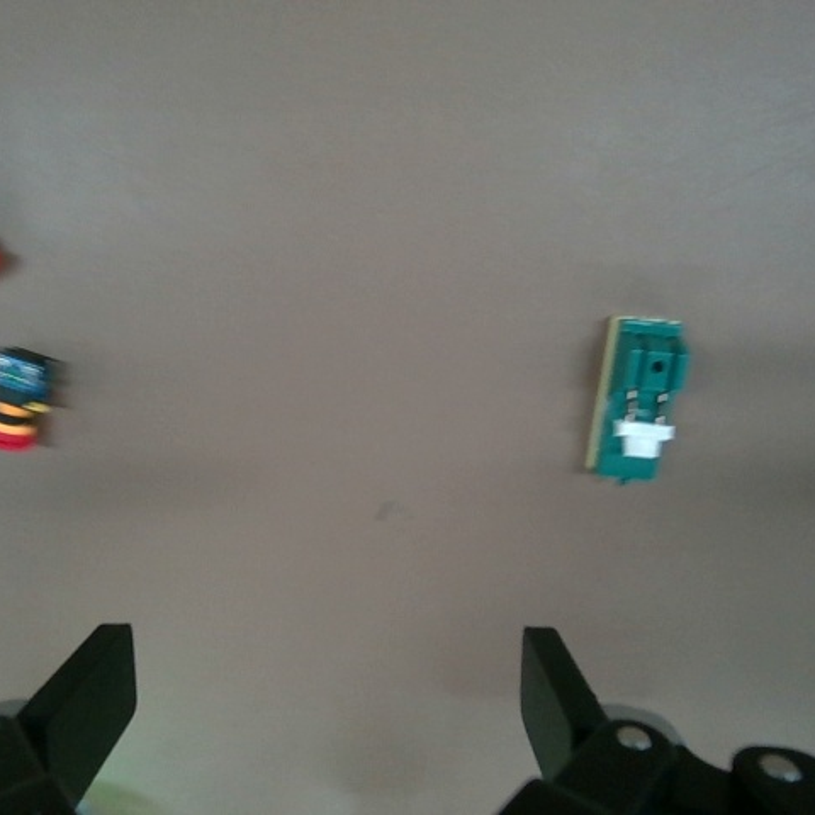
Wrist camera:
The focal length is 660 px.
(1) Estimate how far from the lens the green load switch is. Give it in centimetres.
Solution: 46.0
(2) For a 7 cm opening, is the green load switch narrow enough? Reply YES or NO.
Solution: YES
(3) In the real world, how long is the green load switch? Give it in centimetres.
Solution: 12.3
